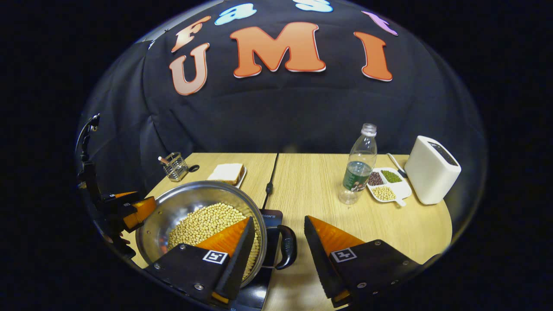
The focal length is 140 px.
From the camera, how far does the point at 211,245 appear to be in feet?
0.297

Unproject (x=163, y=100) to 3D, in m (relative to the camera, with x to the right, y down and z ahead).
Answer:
(-0.539, -0.377, 0.458)

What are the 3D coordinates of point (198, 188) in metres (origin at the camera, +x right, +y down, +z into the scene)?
(-0.158, 0.048, 0.268)

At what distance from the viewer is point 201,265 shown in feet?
0.188

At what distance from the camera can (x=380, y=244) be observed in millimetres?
65

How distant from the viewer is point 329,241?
3.63 inches

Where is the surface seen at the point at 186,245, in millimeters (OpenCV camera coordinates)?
(-64, 64, 75)

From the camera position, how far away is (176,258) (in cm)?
5.7

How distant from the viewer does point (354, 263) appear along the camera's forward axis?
0.183 ft

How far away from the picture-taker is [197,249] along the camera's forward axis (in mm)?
73

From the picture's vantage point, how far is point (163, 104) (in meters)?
0.472

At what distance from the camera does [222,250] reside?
0.279ft
